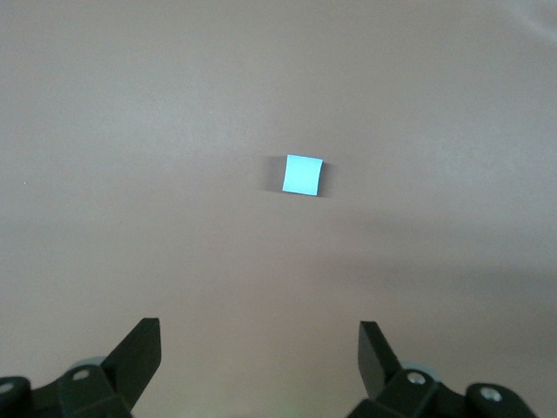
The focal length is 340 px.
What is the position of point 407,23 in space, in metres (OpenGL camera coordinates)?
(0.224, 0.336, -0.593)

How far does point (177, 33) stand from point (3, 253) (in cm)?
54.7

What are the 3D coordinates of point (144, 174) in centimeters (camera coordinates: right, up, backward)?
(-26.0, 7.2, -63.8)

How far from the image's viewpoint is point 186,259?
65.5 cm

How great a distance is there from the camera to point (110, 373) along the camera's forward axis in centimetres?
11.4

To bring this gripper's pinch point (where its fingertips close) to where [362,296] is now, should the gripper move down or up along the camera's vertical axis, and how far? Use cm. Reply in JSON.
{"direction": "down", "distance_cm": 10.0}

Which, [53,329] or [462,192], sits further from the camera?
[53,329]

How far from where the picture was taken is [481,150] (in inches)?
24.22

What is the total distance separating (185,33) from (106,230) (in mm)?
398

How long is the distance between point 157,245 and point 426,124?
1.817 feet

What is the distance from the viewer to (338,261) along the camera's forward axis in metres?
0.647

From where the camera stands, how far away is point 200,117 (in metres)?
0.622

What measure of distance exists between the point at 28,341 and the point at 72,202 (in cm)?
30.8

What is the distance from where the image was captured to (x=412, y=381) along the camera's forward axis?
0.339 feet

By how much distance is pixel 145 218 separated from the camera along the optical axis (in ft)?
2.125

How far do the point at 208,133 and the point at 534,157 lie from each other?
1.976 feet

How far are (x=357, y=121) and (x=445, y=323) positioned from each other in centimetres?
42.6

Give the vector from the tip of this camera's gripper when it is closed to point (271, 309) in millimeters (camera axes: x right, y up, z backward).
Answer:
(-8, -128, -498)

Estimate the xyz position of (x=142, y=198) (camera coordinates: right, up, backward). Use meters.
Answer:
(-0.266, 0.026, -0.643)

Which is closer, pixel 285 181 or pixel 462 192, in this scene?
pixel 285 181

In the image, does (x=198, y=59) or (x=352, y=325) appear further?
(x=352, y=325)

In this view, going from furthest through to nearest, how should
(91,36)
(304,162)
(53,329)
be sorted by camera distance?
(53,329)
(91,36)
(304,162)

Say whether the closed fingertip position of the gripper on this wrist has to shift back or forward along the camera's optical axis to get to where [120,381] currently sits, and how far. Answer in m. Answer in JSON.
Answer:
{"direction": "back", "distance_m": 0.049}

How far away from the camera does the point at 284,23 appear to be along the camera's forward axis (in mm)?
599

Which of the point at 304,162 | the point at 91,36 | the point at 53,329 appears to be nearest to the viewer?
the point at 304,162

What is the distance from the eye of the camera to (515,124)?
608 millimetres

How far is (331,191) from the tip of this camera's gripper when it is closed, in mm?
490
